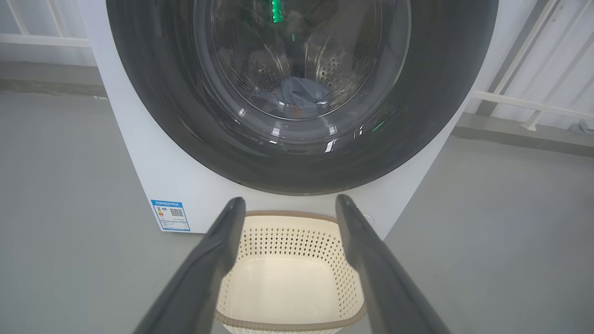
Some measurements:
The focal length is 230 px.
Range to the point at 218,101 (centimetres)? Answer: The distance between the lens and the point at 218,101 is 36.2 centimetres.
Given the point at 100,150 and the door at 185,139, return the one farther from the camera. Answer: Comparing the point at 100,150 with the door at 185,139, the object at greater depth is the point at 100,150.
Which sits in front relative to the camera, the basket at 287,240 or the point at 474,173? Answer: Looking at the basket at 287,240 and the point at 474,173, the camera sits closer to the basket at 287,240.
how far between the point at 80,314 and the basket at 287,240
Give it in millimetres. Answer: Between the point at 80,314 and the basket at 287,240, the distance is 420 millimetres.
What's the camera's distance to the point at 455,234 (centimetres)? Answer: The point at 455,234 sits 67.6 centimetres from the camera.
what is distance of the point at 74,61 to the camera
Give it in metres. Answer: In camera coordinates, the point at 74,61 has a depth of 0.984 metres.
